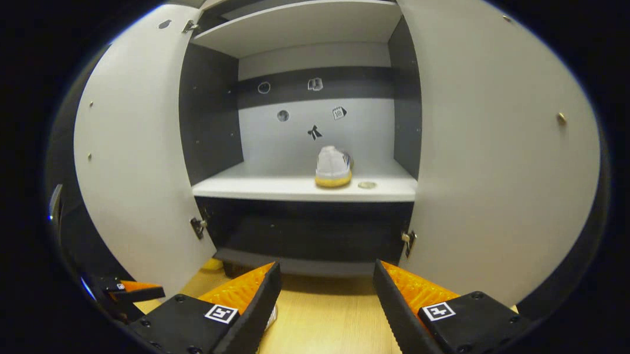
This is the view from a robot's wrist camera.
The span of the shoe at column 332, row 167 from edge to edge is 6 centimetres.
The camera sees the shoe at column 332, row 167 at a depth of 28 centimetres.
